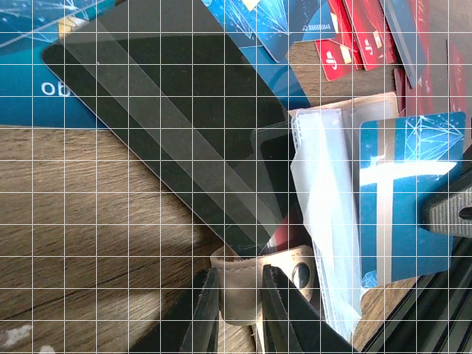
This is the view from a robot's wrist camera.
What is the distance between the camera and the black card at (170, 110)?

8.8 cm

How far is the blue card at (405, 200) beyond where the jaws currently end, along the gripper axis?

4.7 cm

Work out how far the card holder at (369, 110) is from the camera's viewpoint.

16.8 cm

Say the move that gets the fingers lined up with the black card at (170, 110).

Left: 2.1 cm, then up: 5.3 cm

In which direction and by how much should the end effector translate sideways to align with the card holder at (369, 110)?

Right: 7.5 cm

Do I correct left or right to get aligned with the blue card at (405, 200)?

Right

